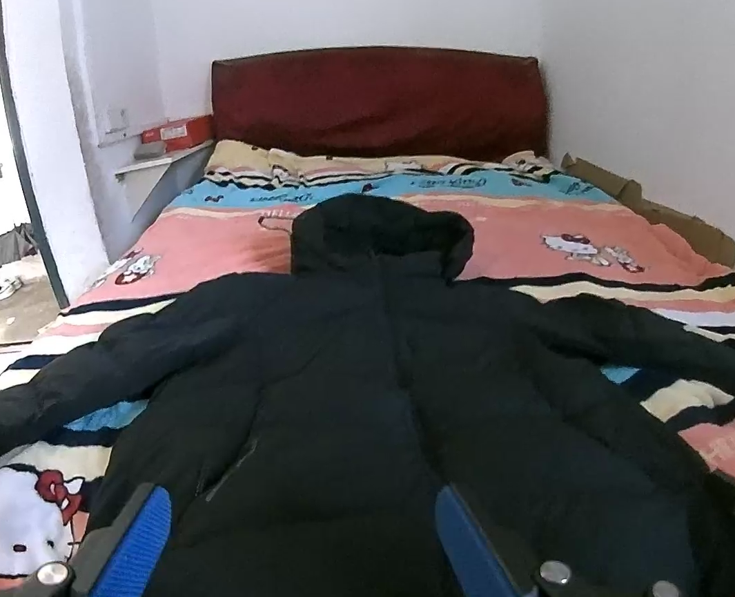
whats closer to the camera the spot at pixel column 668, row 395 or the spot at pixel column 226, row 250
the spot at pixel column 668, row 395
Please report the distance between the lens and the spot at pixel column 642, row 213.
117.1 centimetres
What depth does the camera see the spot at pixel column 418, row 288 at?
59.9 centimetres
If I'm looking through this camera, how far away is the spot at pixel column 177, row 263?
80.2 centimetres
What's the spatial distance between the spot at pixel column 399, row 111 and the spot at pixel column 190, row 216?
102.8 centimetres
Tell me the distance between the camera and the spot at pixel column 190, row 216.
112.0 centimetres
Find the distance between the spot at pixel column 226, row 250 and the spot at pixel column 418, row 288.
44.5 centimetres
